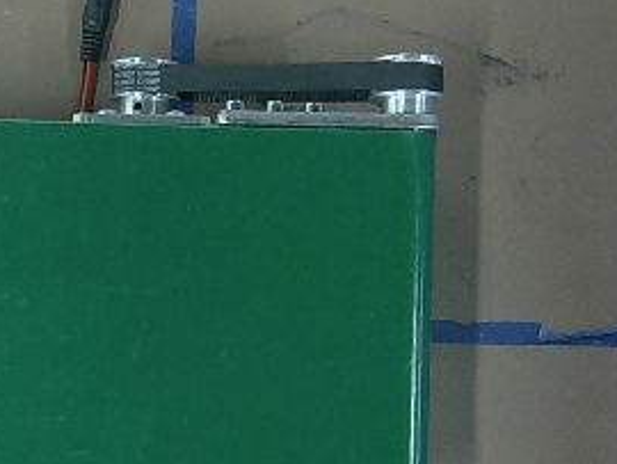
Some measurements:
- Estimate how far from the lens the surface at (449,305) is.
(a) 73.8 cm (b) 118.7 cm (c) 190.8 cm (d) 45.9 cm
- d
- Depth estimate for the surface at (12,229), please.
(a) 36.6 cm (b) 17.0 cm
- a
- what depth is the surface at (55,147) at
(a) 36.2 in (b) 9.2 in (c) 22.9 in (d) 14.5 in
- d
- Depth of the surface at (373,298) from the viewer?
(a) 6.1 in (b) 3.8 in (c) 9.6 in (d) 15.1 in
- d
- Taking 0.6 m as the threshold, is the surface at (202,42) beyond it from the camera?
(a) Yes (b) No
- b
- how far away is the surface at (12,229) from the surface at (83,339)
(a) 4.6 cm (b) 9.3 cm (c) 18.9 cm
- a
